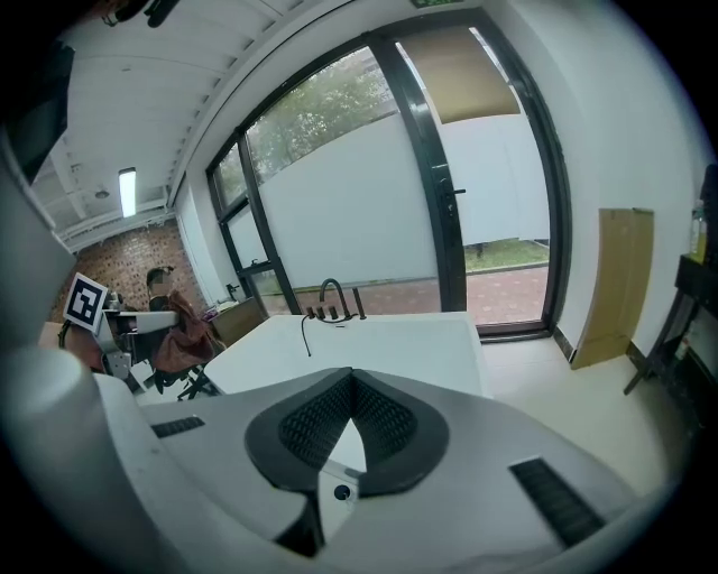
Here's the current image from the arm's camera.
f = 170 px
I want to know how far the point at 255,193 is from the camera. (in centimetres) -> 152.8 centimetres
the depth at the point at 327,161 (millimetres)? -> 1151 millimetres
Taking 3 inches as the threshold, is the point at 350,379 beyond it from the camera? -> yes
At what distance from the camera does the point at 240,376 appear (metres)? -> 0.970 metres
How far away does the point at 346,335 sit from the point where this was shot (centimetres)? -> 103.3 centimetres
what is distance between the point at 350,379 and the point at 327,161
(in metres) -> 1.503 metres
